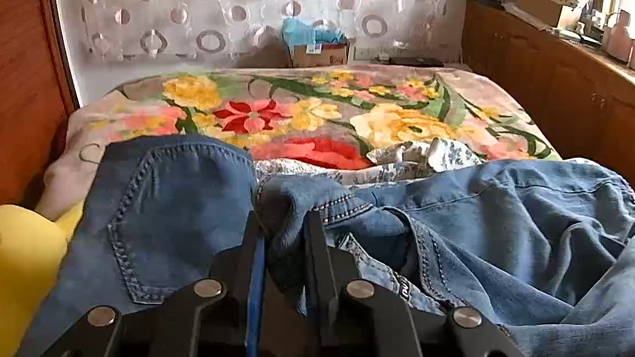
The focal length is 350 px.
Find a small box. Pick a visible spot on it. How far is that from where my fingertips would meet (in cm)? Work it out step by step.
Where the fingertips would meet: pixel (283, 229), depth ~ 13.1 cm
Small box: pixel (322, 54), depth ~ 167.8 cm
Ahead = object depth - fingertip depth = 167.8 - 13.1 = 154.7 cm
Right of the fingertips ~ 19.0 cm
Down from the fingertips ~ -44.7 cm
Total distance = sqrt(ahead**2 + right**2 + down**2) = sqrt(154.7**2 + 19.0**2 + (-44.7)**2) = 162.1 cm
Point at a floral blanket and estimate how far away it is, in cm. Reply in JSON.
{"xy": [326, 118], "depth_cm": 97.0}
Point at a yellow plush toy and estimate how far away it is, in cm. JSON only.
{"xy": [0, 258], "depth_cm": 30.6}
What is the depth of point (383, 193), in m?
0.33
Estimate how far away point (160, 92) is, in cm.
103.7
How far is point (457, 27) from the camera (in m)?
1.89
